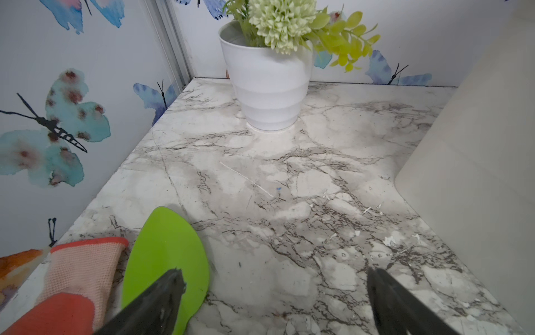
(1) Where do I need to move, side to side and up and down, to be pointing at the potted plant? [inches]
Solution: Shift 0.0 in right and 4.4 in up.
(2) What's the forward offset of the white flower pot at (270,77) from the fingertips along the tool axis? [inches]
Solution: About 7.0 in.
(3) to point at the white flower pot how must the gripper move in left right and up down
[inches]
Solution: Move 0.0 in right and 3.2 in up to align with the white flower pot.
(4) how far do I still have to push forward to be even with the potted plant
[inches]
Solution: 5.6 in from the fingertips.
